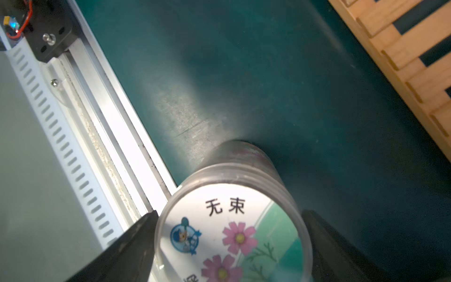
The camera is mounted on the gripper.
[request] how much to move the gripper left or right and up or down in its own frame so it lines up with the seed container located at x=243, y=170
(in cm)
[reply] 0.9 cm to the right and 3.1 cm up
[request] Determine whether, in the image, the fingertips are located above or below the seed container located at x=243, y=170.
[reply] Below
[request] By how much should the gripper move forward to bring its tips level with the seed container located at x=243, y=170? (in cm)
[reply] Approx. 0.7 cm
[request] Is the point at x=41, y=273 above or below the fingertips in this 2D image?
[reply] Below
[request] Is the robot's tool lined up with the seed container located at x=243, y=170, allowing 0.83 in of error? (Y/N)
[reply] N
